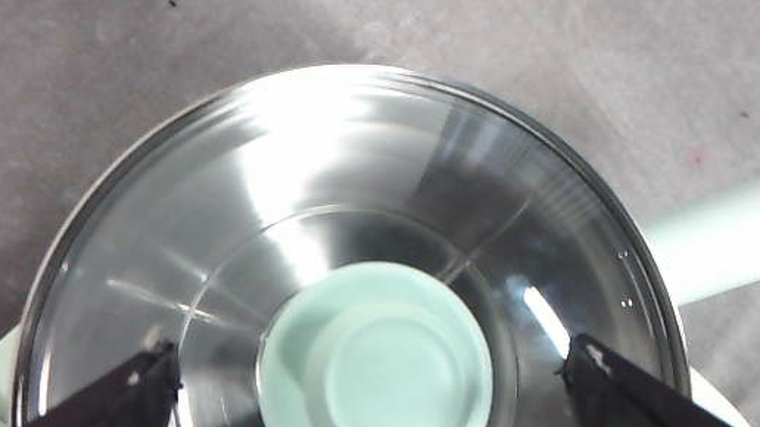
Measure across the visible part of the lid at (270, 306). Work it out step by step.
Real size ≈ 15.6 cm
Endpoints: (26, 305), (673, 310)
Apparent size = √((673 − 26)² + (310 − 305)²) = 647 px
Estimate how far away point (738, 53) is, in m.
0.357
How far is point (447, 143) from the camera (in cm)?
18.3
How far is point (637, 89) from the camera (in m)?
0.347
